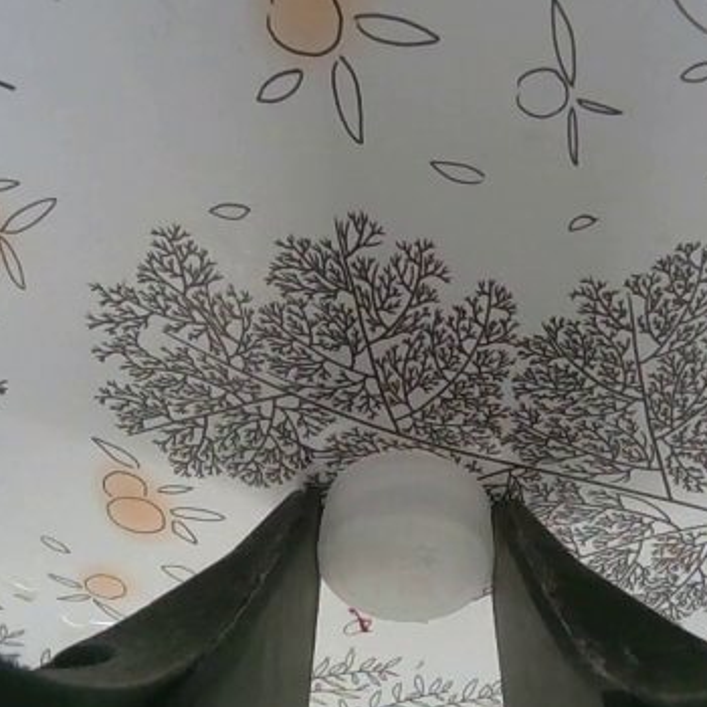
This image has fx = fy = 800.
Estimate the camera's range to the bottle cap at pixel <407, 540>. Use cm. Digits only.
13.4

